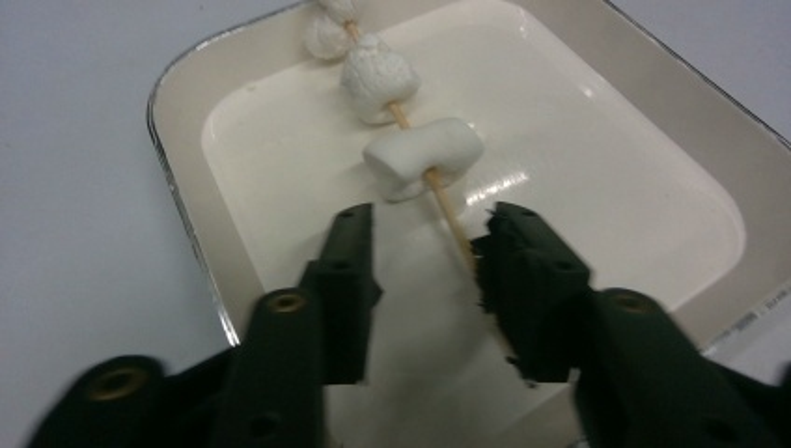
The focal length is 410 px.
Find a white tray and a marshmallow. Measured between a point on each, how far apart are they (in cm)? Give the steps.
White tray: at (627, 152), depth ≈ 13.0 cm
Marshmallow: at (441, 144), depth ≈ 10.8 cm
Offset across the image ≈ 6.3 cm
Depth offset = 13.0 - 10.8 = 2.2 cm
Straight-line distance = √(offset across the image² + depth offset²) = √(6.3² + 2.2²) = 6.7 cm
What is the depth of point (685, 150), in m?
0.127
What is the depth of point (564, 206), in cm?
12.2
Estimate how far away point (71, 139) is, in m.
0.139
